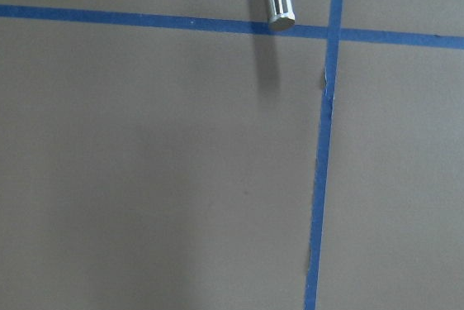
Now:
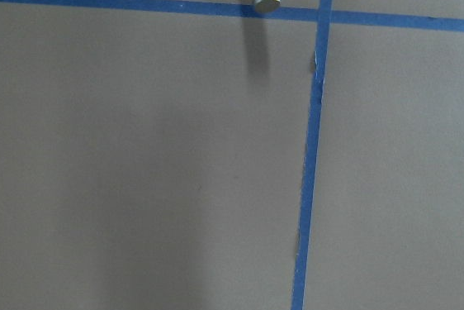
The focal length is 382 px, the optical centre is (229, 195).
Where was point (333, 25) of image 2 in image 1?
[342, 42]
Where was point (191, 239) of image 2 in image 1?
[202, 255]
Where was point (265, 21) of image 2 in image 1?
[275, 38]
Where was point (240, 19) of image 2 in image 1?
[251, 36]
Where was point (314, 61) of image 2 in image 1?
[324, 78]
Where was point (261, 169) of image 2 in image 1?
[272, 185]
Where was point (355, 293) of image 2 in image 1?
[366, 308]
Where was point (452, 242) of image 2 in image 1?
[460, 256]
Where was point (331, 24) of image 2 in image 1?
[340, 41]
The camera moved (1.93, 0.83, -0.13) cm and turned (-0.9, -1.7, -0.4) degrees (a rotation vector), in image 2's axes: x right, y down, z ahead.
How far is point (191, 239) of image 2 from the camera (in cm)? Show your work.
Same point in image 1: (202, 255)
Lens distortion: small
With the camera's turn undone = (202, 255) rotated by (0.9, 1.7, 0.4) degrees = (213, 249)
Parallax in x = 213 - 191 = 22 px
Pixels from centre = 213 - 229 = -16 px
Depth = (focal length × move right - pixels from centre × move ahead) / parallax = (382 × 1.93 - (-16) × (-0.13)) / 22 = (737.26 - 2.08) / 22 = 735.18 / 22 = 33.4 cm
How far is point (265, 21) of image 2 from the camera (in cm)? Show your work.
Same point in image 1: (275, 38)
Lens distortion: small
With the camera's turn undone = (275, 38) rotated by (0.9, 1.7, 0.4) degrees = (288, 31)
Parallax in x = 288 - 265 = 23 px
Pixels from centre = 288 - 229 = 59 px
Depth = (focal length × move right - pixels from centre × move ahead) / parallax = (382 × 1.93 - 59 × (-0.13)) / 23 = (737.26 - (-7.67)) / 23 = 744.93 / 23 = 32.4 cm
